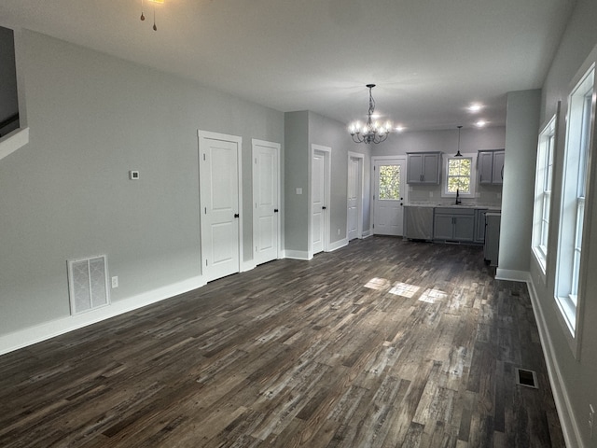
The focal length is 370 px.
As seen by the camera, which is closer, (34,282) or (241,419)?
(241,419)

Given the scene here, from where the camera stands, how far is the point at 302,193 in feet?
22.4

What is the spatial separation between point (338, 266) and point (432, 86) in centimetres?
312

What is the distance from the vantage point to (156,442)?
2.04 metres

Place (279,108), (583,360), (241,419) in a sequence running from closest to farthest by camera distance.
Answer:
(583,360) → (241,419) → (279,108)

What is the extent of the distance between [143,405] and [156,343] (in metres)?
1.00

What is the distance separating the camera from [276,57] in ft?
12.8

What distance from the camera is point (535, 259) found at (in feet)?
14.6

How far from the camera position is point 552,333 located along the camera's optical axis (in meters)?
2.90

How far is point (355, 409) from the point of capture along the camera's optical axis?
2.36 m

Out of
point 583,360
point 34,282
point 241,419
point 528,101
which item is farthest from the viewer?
point 528,101

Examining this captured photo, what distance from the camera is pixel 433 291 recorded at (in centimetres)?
491

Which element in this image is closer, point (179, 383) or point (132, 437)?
point (132, 437)

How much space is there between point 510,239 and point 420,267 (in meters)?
1.45

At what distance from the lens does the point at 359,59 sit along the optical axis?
3941 mm

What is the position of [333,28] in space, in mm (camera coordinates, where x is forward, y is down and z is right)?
(3170, -1663, 298)

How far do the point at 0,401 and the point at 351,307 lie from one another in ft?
10.3

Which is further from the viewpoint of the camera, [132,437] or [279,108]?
[279,108]

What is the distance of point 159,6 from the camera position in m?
2.76

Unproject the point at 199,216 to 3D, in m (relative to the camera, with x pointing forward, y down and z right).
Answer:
(5.07, -0.11, -1.35)

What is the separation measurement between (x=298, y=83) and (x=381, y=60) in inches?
49.5

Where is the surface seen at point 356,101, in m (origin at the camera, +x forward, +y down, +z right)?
(5.95, -1.96, 0.93)

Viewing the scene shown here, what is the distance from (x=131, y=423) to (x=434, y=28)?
3702 mm
